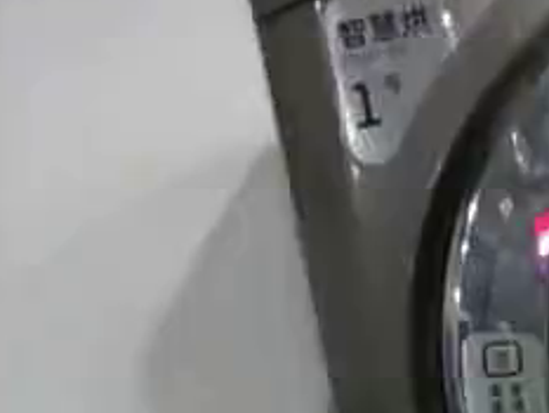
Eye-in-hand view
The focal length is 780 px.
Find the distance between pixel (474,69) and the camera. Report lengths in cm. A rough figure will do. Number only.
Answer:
54
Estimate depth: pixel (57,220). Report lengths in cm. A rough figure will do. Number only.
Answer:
114
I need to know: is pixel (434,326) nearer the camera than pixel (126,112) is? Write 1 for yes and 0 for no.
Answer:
1
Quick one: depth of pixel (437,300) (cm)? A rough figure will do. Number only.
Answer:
52
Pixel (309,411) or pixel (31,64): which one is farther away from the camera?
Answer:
pixel (31,64)
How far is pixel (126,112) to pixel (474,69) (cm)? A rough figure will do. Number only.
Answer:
71
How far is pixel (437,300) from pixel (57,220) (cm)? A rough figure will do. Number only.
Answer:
75
